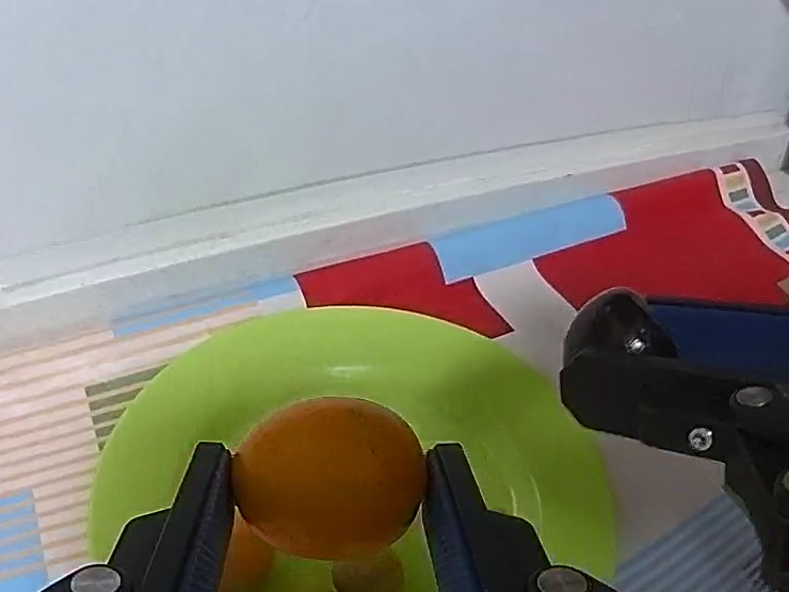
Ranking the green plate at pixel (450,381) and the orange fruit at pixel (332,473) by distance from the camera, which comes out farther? green plate
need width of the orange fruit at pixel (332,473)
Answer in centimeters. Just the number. 3.4
